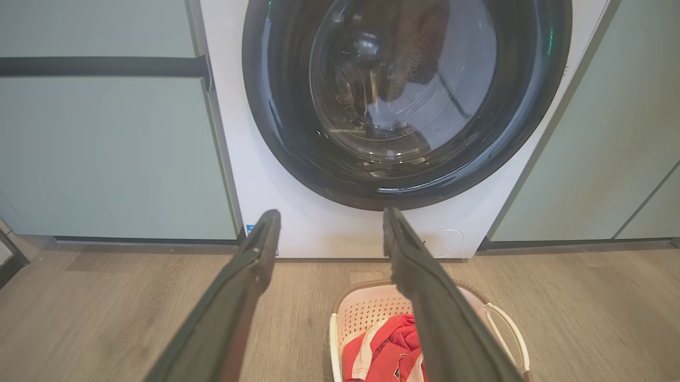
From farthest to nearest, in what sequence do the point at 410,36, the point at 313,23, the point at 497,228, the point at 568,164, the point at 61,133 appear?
1. the point at 497,228
2. the point at 568,164
3. the point at 61,133
4. the point at 410,36
5. the point at 313,23

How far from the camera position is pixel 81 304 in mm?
580

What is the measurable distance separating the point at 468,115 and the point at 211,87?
442mm

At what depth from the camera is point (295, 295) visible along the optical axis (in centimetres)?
62.8

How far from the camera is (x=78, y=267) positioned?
659 millimetres

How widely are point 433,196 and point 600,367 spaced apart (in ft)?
1.774

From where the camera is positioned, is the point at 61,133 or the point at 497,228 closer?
the point at 61,133

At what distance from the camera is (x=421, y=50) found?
0.419 metres

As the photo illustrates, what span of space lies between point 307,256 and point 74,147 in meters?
0.536

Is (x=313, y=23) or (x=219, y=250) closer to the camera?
(x=313, y=23)

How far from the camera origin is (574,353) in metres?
0.550

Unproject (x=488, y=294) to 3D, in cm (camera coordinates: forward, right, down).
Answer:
(66.1, 38.5, 28.7)

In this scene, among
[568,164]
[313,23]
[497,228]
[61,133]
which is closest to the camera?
[313,23]

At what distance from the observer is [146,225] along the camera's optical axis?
605mm

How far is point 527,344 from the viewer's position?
566mm

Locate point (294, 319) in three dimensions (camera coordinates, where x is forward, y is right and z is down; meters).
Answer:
(0.578, -0.098, 0.303)

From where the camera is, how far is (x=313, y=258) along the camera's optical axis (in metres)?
0.721

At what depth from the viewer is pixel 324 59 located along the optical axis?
0.415m

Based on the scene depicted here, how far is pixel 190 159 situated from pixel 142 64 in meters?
0.176

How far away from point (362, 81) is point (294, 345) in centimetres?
53.4

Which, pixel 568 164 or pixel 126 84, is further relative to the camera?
pixel 568 164

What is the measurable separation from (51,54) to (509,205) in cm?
93.0

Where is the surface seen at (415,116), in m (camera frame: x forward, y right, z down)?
(0.491, 0.144, -0.125)
